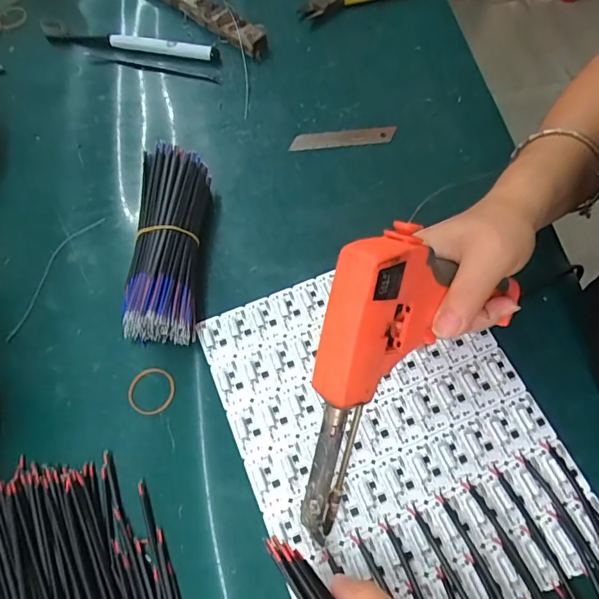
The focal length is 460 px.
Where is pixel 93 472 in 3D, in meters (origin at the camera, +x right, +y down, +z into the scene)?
(-0.138, 0.116, 0.306)

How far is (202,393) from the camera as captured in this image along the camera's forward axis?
1.057ft

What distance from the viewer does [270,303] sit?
1.149ft

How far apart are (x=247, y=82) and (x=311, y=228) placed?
0.17 metres

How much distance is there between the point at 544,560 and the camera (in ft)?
0.90

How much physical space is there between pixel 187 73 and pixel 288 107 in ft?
0.35

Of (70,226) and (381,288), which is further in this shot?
(70,226)

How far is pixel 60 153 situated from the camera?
0.40 meters

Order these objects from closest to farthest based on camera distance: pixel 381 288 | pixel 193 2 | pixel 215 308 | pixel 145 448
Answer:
1. pixel 381 288
2. pixel 145 448
3. pixel 215 308
4. pixel 193 2

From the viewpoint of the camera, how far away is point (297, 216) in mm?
381

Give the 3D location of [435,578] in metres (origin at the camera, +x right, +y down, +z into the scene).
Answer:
(0.082, 0.168, 0.276)

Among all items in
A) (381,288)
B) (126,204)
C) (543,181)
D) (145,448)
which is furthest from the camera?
(126,204)

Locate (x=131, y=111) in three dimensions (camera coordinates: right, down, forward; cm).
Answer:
(-15.6, -17.4, 42.3)

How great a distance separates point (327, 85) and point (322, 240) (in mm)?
172

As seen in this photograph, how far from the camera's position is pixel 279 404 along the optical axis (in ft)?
1.05

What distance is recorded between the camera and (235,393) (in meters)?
0.32

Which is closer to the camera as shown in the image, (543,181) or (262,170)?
(543,181)

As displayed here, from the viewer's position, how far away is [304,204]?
385mm

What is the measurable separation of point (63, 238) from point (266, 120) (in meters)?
0.21

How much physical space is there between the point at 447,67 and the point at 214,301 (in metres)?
0.32

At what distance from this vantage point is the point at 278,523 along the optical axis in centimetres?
29.0

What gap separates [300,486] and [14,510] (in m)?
0.18

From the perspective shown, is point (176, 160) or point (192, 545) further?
point (176, 160)
